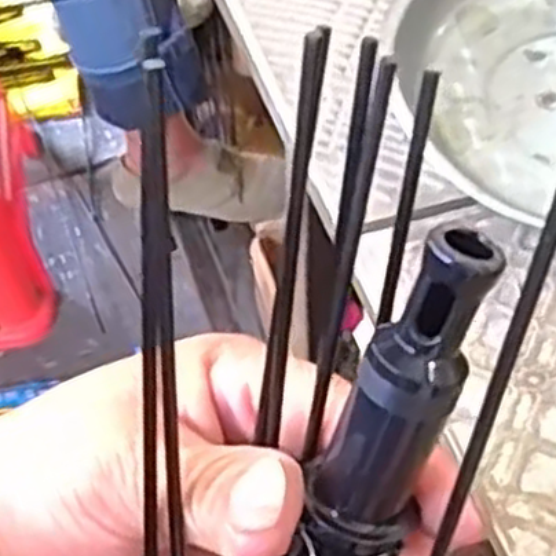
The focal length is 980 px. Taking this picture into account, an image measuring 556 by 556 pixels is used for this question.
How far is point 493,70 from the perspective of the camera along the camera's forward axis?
17.27 inches

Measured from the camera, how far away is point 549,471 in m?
0.318

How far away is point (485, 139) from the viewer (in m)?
0.412

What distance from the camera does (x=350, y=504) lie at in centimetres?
18.5

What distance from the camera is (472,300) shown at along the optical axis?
159 millimetres

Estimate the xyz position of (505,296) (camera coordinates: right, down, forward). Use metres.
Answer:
(0.086, 0.007, 0.367)

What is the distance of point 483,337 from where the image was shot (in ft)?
1.158

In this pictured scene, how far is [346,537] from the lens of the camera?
0.585 feet

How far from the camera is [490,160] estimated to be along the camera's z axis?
40.7 cm

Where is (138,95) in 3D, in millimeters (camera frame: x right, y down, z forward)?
(-148, -193, 1107)

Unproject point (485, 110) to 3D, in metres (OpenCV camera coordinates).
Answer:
(0.088, -0.070, 0.422)

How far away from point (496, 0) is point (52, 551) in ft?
1.105

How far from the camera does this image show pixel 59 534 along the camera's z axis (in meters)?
0.216
